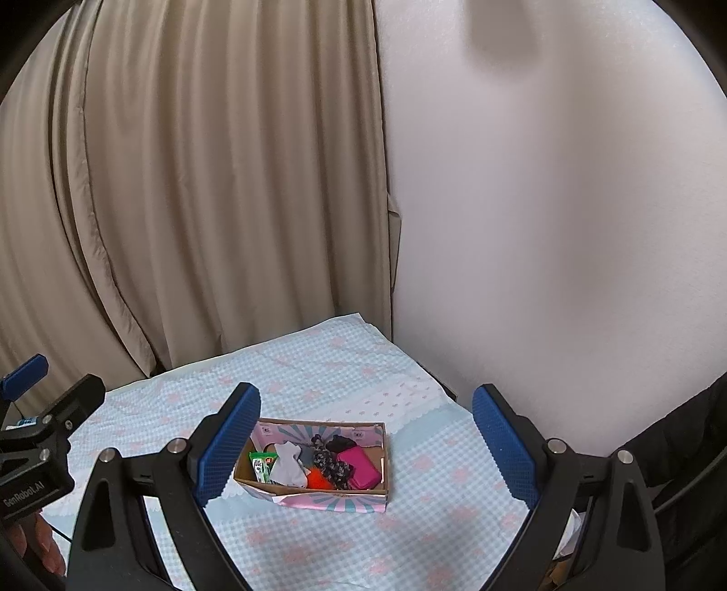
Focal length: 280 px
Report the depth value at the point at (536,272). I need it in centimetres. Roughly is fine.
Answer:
Close to 56cm.
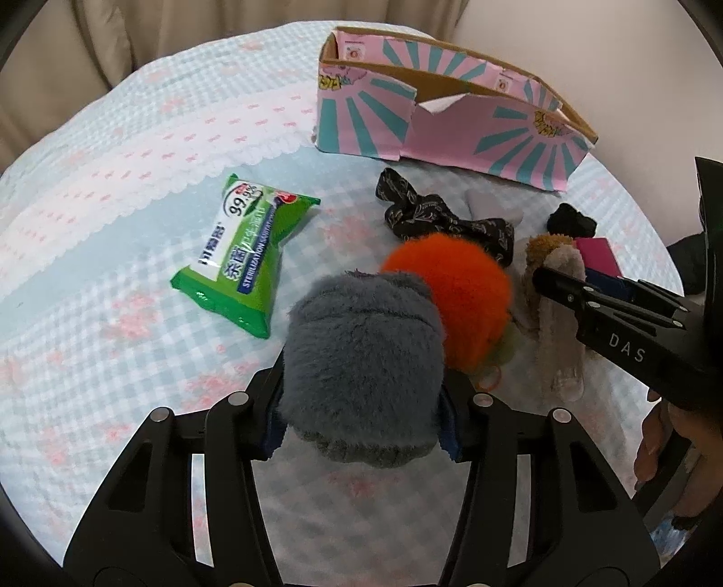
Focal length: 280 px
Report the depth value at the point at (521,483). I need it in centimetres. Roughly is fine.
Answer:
Close to 12cm.
